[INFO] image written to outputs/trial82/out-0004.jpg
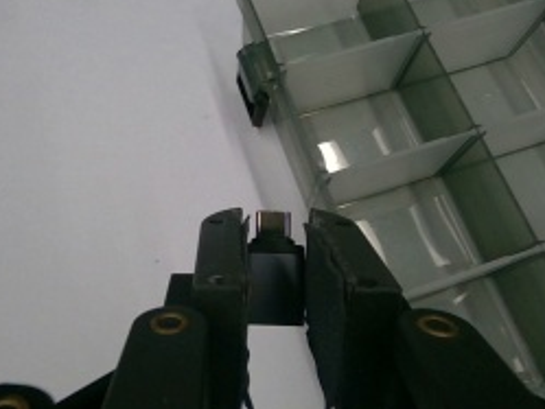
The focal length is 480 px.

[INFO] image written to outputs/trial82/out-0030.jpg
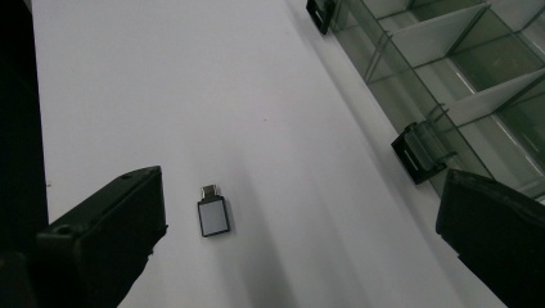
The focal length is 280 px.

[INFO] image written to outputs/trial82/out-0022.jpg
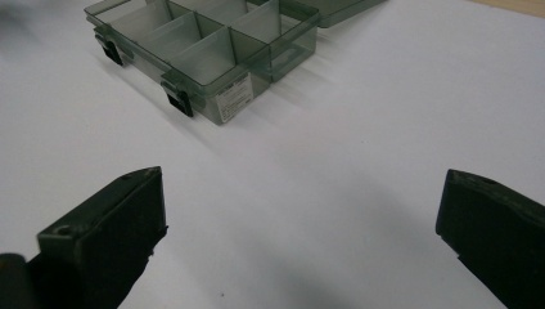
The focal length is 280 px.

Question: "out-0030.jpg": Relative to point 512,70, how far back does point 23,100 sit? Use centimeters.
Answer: By about 3.3cm.

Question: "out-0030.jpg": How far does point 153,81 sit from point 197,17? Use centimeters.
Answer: It comes to 6.4cm.

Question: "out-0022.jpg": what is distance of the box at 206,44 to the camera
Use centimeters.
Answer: Its depth is about 22.8cm.

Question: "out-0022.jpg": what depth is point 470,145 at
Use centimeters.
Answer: Point 470,145 sits about 19.0cm away.

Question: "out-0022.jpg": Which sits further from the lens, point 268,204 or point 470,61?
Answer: That's point 470,61.

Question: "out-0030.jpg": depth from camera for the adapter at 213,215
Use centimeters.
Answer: Depth: 14.4cm.

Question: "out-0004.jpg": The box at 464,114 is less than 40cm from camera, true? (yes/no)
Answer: yes

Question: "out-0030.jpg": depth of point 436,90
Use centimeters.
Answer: The depth is 18.0cm.

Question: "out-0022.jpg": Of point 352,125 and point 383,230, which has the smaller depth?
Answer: Closer: point 383,230

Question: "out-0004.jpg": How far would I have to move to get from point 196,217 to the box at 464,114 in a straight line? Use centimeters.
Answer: Somewhere around 11.8cm.

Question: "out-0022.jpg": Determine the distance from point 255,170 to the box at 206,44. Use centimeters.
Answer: Roughly 11.4cm.

